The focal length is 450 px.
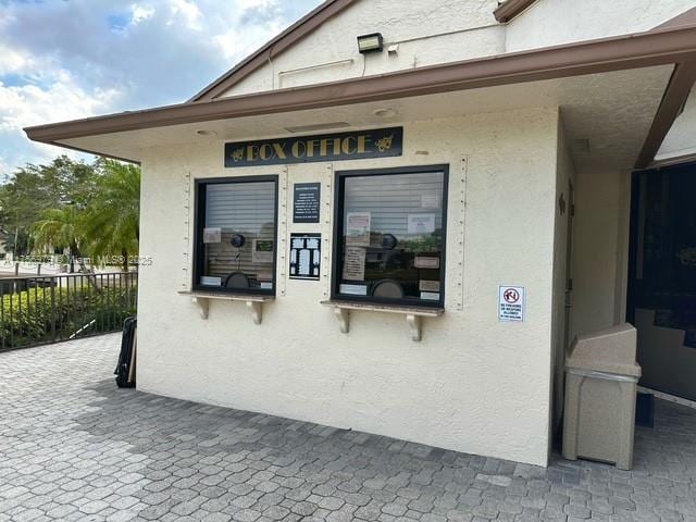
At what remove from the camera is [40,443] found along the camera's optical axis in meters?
3.63

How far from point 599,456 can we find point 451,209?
217cm

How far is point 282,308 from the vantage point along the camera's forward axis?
14.0 feet

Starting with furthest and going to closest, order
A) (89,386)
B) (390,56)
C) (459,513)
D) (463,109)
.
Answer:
1. (390,56)
2. (89,386)
3. (463,109)
4. (459,513)

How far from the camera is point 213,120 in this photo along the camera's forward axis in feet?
12.5

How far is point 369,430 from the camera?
3.90 m

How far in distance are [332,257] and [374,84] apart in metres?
1.53

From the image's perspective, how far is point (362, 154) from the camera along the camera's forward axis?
154 inches

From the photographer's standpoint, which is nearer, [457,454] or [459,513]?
[459,513]

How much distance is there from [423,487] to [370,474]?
15.0 inches

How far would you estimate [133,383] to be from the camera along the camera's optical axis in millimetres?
5176

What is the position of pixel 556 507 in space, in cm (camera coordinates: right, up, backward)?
(128, -152, -280)

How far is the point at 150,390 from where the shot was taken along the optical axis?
497 centimetres

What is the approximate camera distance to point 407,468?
10.8 ft

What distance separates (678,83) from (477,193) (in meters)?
1.37

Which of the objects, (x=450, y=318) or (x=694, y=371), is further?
(x=694, y=371)

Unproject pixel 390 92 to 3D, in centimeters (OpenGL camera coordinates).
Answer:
(29, 114, -307)

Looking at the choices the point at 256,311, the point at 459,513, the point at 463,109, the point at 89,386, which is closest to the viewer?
the point at 459,513

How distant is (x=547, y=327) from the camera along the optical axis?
333 centimetres

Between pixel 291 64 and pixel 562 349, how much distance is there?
5.65 m

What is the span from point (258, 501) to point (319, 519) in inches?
16.9

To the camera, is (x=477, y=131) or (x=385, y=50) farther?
(x=385, y=50)

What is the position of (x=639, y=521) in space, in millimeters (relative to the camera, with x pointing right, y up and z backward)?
(1709, -1525, -2660)
